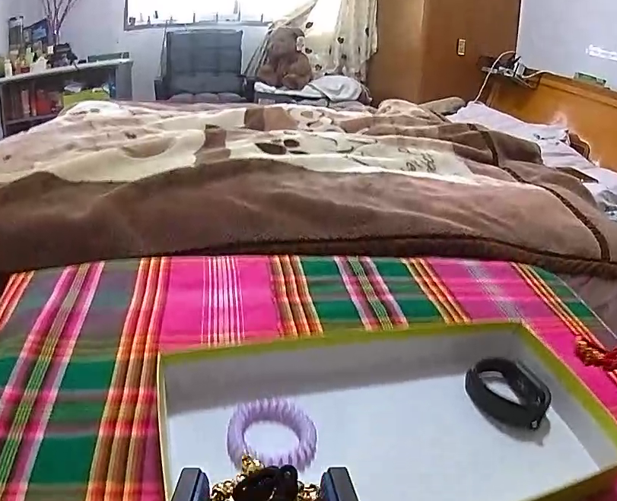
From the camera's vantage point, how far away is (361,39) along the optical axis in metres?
2.74

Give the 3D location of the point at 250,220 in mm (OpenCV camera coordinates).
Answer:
(-93, -51, 766)

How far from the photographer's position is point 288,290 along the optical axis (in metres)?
0.41

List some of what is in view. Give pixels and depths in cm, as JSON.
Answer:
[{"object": "tray", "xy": [608, 475], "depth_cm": 21.8}]

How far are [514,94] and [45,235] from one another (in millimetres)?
2179

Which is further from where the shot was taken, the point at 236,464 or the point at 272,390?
the point at 272,390

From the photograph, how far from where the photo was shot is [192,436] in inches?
9.79

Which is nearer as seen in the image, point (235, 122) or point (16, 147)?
point (16, 147)

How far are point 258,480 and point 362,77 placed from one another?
3010 millimetres

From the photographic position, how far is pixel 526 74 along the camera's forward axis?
1.99m

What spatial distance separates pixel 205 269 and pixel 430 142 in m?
1.06

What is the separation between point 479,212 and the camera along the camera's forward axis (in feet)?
2.95

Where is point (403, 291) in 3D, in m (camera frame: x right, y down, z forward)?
(0.090, 0.037, 0.435)

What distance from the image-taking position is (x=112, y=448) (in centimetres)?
23.4

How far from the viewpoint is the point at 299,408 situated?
0.886 feet

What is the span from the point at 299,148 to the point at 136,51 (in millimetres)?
2078

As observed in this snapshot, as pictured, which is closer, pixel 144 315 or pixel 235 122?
pixel 144 315

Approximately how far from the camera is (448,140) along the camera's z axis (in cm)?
142.3
